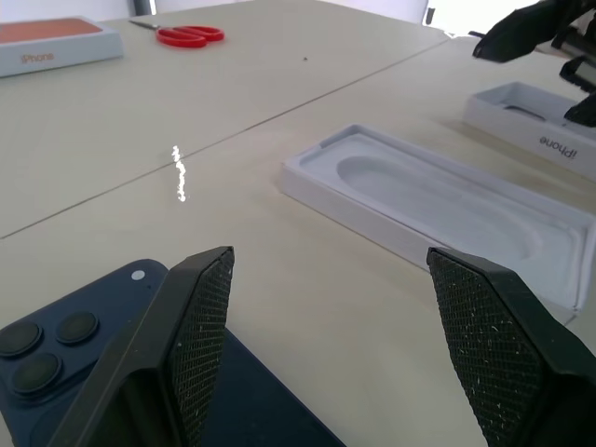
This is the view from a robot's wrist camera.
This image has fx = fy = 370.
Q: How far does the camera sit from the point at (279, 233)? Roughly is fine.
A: 22 centimeters
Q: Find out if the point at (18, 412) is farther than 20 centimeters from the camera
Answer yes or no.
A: No
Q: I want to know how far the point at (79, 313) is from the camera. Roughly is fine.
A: 15 centimeters
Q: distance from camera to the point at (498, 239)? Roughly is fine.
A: 22 centimeters
